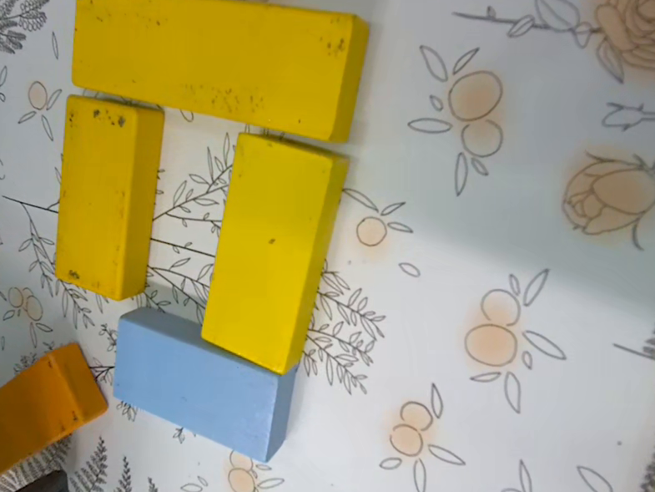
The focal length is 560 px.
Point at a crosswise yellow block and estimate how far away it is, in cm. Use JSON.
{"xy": [254, 63], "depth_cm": 15.2}
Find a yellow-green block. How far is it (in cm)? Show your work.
Pixel: (287, 177)
Edges: (245, 358), (294, 143)
Apparent size = sqrt((294 - 245)**2 + (358 - 143)**2) = 221 px
Actual size ~ 6.0 cm
Depth = focal length * actual size / apparent size = 560 * 6.0 / 221 = 15.2 cm
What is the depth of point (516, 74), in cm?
13.8
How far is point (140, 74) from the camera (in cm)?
16.9
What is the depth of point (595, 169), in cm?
13.4
